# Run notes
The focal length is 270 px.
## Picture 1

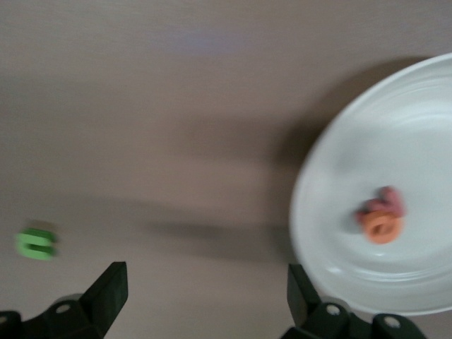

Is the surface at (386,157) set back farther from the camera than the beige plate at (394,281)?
no
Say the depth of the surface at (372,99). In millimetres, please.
approximately 170 mm
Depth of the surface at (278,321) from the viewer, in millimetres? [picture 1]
approximately 258 mm
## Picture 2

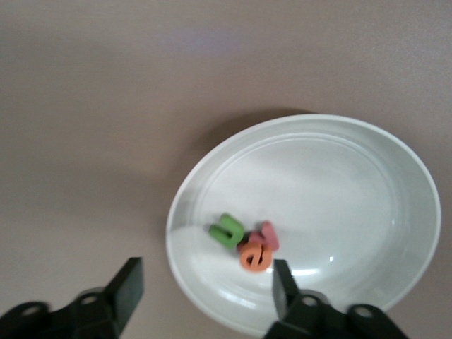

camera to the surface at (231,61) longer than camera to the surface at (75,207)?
no
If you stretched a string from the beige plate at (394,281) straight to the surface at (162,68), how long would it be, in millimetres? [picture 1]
approximately 250 mm
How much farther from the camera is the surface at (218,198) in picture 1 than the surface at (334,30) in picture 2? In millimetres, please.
41 mm
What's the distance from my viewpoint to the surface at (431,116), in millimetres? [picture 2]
approximately 189 mm
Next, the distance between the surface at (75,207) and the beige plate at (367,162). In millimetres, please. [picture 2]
approximately 229 mm
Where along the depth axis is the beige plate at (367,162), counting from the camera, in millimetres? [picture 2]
approximately 193 mm
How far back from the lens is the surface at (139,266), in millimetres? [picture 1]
approximately 234 mm
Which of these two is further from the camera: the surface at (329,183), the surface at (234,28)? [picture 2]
the surface at (329,183)
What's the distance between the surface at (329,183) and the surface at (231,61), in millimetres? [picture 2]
approximately 113 mm
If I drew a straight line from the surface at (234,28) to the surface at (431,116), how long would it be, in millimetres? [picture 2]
approximately 148 mm
